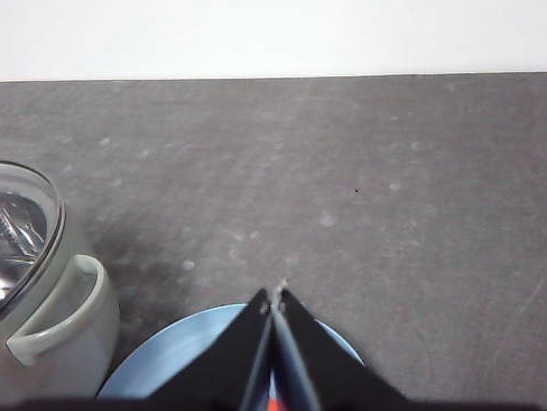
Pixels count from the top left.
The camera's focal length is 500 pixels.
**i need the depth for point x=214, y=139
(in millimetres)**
Approximately 671 millimetres.

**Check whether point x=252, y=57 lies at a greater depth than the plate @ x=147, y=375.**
Yep.

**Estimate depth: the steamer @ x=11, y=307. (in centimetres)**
Approximately 28.9 centimetres.

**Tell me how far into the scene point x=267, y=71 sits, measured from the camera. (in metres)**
Approximately 0.807 metres.

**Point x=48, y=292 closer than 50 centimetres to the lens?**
Yep.

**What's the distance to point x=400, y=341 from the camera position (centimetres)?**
Approximately 38.6 centimetres.

